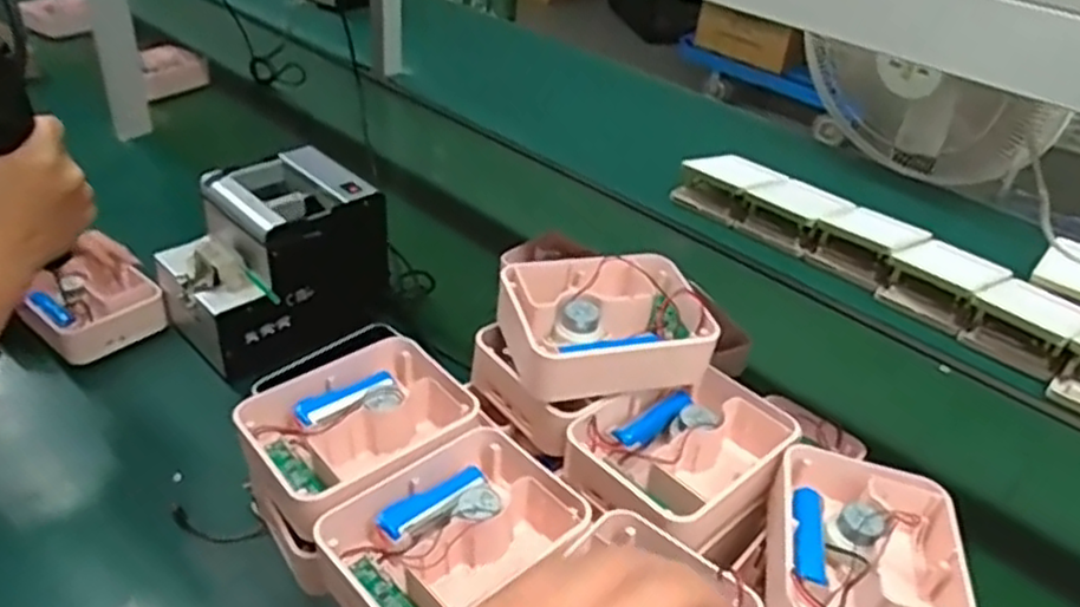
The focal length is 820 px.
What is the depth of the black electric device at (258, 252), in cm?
81.0
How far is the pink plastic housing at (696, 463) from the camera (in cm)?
52.1
